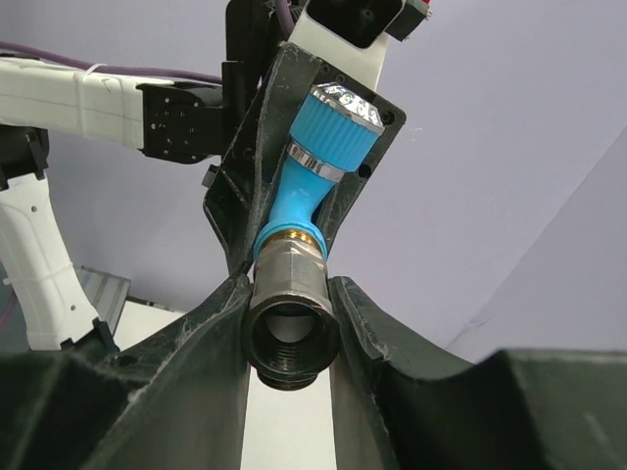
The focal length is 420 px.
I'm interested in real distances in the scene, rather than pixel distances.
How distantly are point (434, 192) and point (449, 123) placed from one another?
0.129 metres

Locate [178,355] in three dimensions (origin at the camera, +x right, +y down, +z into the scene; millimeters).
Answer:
(-24, 22, 75)

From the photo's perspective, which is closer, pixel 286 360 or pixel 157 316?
pixel 286 360

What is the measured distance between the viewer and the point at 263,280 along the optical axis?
12.0 cm

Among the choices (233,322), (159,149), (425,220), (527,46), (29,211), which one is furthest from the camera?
(425,220)

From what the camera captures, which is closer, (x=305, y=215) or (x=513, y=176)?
(x=305, y=215)

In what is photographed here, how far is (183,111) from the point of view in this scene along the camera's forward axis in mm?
312

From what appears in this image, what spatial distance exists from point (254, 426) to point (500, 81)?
2.239 feet

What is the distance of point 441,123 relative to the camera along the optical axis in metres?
0.718

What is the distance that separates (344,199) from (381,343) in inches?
5.13

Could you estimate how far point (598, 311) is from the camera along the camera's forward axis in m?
0.728

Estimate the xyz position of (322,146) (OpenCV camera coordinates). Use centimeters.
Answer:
(0.4, -3.7, 17.9)

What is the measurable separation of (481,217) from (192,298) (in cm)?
58.9

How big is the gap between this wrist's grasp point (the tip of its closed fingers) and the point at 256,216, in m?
0.046

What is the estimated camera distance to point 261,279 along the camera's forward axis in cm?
12.3

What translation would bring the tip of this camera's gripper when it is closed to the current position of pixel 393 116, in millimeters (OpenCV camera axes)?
(50, -81, 77)

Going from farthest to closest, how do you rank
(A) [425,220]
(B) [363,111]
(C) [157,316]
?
(A) [425,220]
(C) [157,316]
(B) [363,111]

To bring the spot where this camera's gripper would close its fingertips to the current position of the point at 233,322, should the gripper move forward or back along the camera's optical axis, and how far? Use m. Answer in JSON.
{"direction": "back", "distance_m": 0.046}

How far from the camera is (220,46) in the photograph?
58.9cm

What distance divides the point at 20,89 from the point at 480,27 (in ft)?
2.021

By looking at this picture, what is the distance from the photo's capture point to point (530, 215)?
849 millimetres

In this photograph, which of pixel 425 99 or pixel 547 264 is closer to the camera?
pixel 425 99

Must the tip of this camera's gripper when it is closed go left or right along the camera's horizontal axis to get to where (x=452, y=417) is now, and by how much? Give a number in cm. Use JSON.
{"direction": "right", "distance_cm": 2.2}

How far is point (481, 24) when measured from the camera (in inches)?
25.33

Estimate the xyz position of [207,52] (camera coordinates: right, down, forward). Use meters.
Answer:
(-0.151, -0.260, 0.592)

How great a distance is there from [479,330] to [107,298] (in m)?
0.773

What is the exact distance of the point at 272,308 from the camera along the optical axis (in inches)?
4.39
